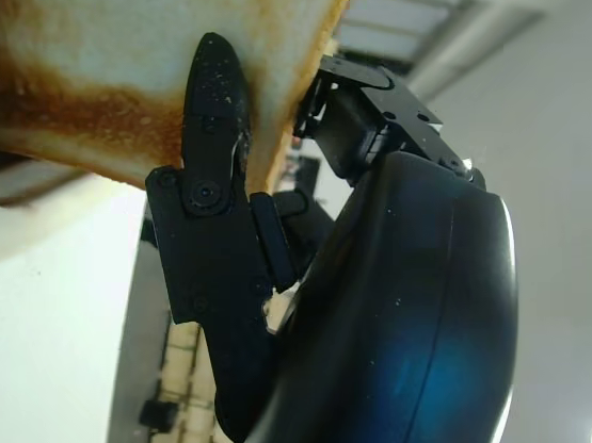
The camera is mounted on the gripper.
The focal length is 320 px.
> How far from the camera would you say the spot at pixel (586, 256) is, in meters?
2.12
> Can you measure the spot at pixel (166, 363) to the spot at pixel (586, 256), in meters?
3.06
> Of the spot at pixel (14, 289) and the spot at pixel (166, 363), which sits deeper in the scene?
spot at pixel (166, 363)
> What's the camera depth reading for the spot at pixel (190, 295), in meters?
0.07
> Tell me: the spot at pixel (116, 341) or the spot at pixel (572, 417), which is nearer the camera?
spot at pixel (116, 341)
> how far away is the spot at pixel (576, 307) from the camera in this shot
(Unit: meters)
2.10
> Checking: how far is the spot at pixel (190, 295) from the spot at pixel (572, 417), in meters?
2.82
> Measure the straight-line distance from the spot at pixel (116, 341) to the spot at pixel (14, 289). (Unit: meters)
0.25
